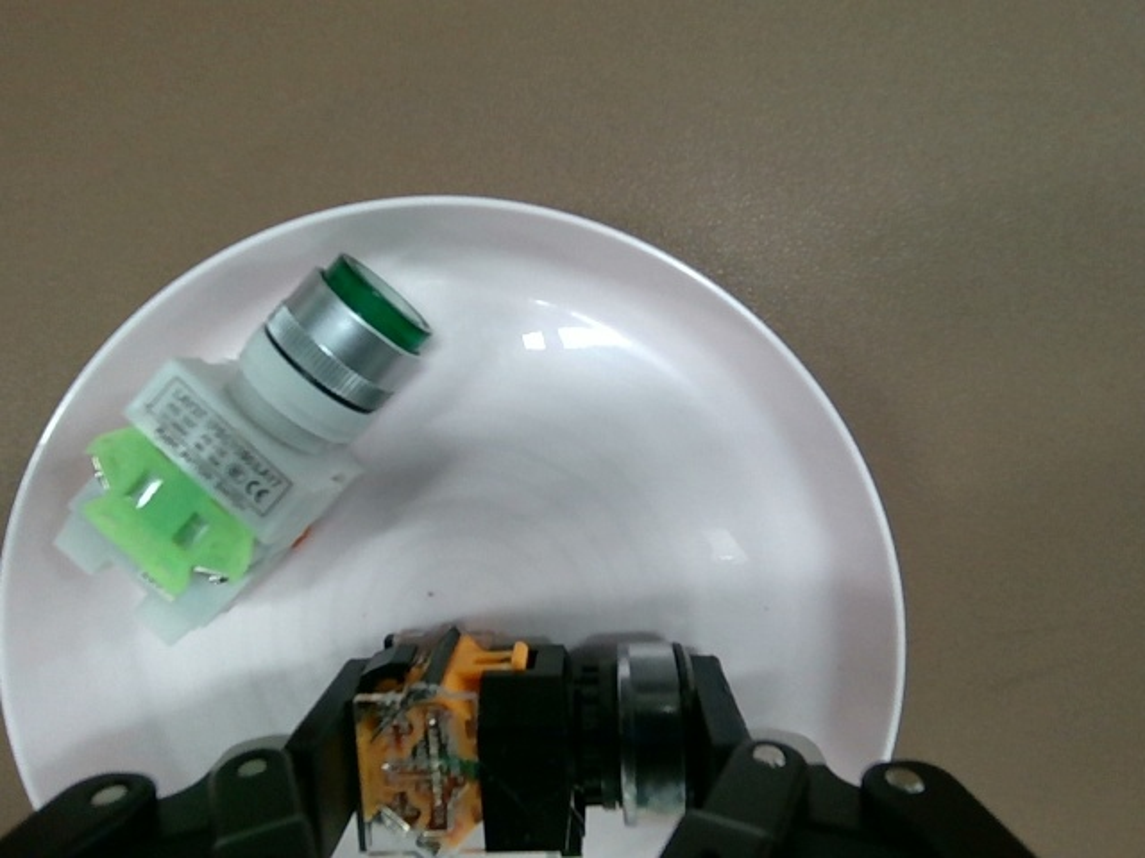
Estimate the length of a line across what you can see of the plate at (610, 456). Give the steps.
Real span: about 17.0 cm
Opposite edges: (14, 507), (869, 481)
Apparent span = sqrt((869 - 14)^2 + (507 - 481)^2) = 855 px
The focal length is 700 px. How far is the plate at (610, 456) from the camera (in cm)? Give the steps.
Distance = focal length * real span / apparent span = 700 * 17.0 / 855 = 13.9 cm
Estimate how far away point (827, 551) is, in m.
0.146
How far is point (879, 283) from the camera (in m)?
0.151
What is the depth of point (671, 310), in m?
0.141
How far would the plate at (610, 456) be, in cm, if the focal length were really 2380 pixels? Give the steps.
Distance = focal length * real span / apparent span = 2380 * 17.0 / 855 = 47.3 cm
